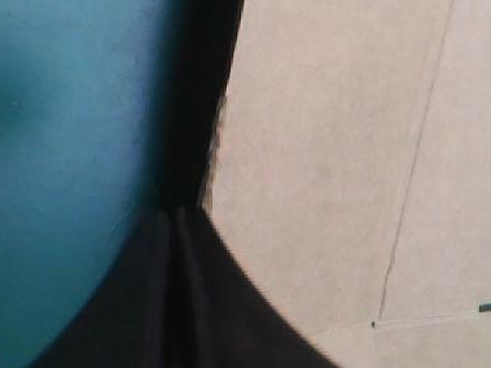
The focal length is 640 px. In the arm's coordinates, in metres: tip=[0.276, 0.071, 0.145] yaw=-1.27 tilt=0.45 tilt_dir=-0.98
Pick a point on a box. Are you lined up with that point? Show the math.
Box: at (378, 70)
Spot straight below the gripper: (67, 150)
Gap right in the picture ≈ 0.111 m
Gap up in the picture ≈ 0.011 m
Picture right, in the arm's axes = (cos(yaw), sin(yaw)) = (cos(-1.27), sin(-1.27)) = (0.296, -0.955)
Picture up, in the arm's axes = (-sin(yaw), cos(yaw)) = (0.955, 0.296)
Move = gap right × picture right + gap up × picture up = 0.111 × (0.296, -0.955) + 0.011 × (0.955, 0.296) = (0.043, -0.103) m
Goal = tip + move = (0.276, 0.071) + (0.043, -0.103) = (0.319, -0.032) m
Distance to move = √(0.043² + (-0.103)²) = 0.112 m
Lined up (within 0.02 m)? 0.112 ≥ 0.02, so no
